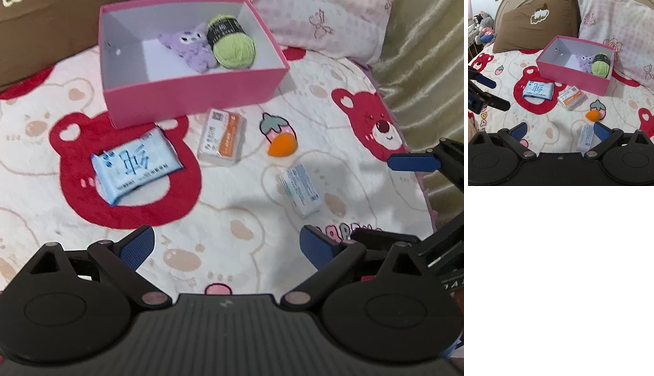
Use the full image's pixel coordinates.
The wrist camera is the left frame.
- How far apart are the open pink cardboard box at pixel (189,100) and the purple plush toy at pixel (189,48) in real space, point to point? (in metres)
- 0.137 metres
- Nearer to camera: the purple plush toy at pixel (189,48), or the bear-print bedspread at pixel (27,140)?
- The bear-print bedspread
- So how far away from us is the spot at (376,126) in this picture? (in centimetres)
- 50.1 centimetres
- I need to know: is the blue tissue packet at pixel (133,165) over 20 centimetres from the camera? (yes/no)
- Yes
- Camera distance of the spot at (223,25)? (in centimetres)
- 38.2 centimetres
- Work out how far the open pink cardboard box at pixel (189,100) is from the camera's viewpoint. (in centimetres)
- 35.3 centimetres
